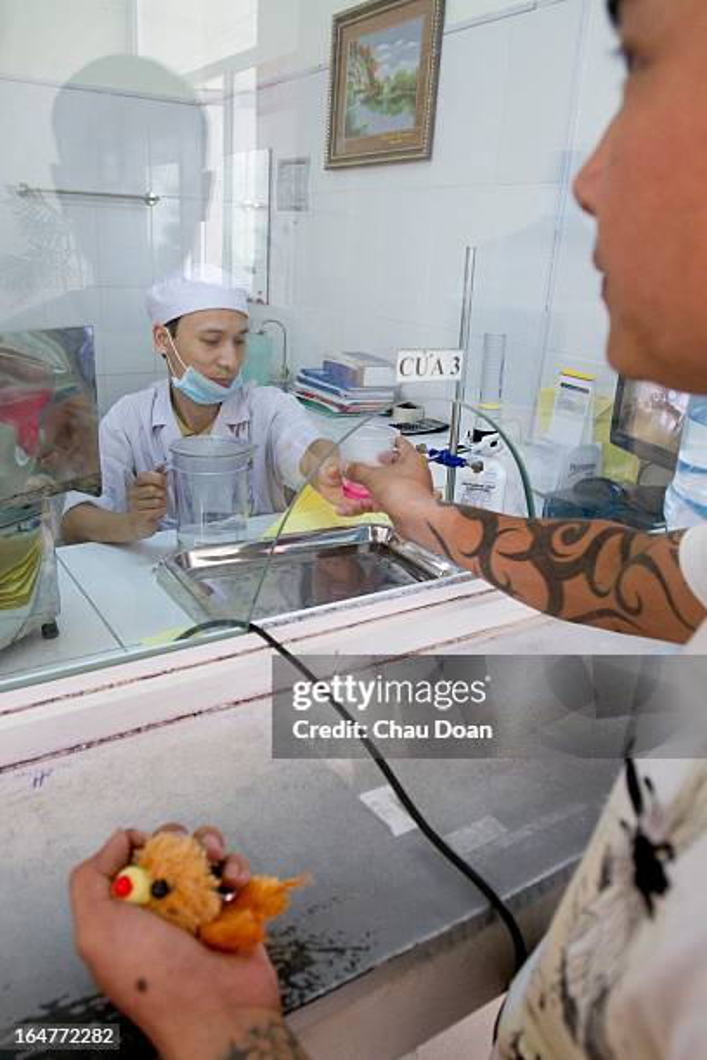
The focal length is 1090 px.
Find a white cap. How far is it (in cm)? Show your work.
Position in the image: (194, 295)
Edges: (146, 302), (241, 288)
Span in pixels = √((241 − 146)² + (302 − 288)²) = 96 px
Real span ≈ 21.2 cm
Distance from the camera = focal length × real span / span in pixels = 1090 × 21.2 / 96 = 240.7 cm
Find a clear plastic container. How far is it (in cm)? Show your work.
Position in the image: (210, 489)
Edges: (208, 544), (214, 437)
Span in pixels = √((214 − 208)² + (544 − 437)²) = 107 px
Real span ≈ 17.4 cm
Distance from the camera = focal length × real span / span in pixels = 1090 × 17.4 / 107 = 177.3 cm
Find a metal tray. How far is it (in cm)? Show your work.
Position in the image: (297, 570)
Edges: (162, 584), (456, 567)
Span in pixels = √((456 − 162)² + (584 − 567)²) = 294 px
Real span ≈ 42.1 cm
Distance from the camera = focal length × real span / span in pixels = 1090 × 42.1 / 294 = 156.1 cm
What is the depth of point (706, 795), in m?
0.81
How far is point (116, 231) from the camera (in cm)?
318.1
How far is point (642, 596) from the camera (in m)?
1.23
